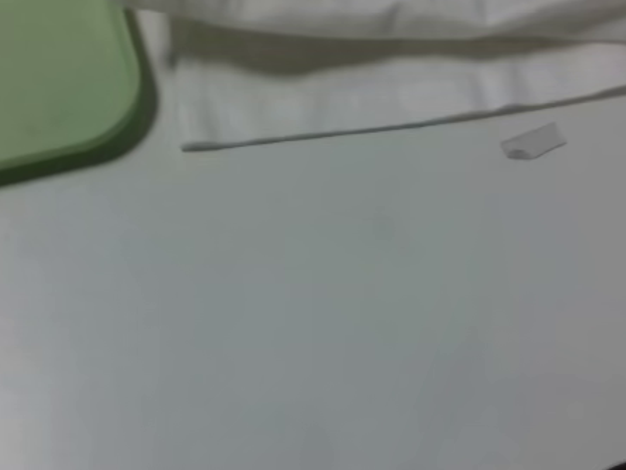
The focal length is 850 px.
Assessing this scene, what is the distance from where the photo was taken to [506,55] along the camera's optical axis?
1.290ft

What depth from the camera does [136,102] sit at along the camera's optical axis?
36.9cm

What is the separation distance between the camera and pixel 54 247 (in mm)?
344

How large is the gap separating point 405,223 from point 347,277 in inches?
1.37

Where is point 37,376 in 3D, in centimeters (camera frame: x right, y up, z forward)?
(-10.5, -5.4, 32.5)

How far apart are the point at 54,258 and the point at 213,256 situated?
2.51 inches

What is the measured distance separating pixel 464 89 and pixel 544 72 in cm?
3.8

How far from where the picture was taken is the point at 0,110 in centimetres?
36.2

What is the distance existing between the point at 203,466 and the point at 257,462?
0.066ft

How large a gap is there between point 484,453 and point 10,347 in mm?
186

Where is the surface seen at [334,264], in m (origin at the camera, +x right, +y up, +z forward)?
(0.009, -0.012, 0.351)

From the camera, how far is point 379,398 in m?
0.333

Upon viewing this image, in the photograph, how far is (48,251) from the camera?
0.343 meters

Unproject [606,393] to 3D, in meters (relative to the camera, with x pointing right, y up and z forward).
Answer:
(0.115, -0.062, 0.343)

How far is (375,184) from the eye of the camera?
0.367 m

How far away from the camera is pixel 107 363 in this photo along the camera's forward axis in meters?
0.329

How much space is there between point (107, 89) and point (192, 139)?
0.043 metres

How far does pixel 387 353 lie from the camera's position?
340 mm
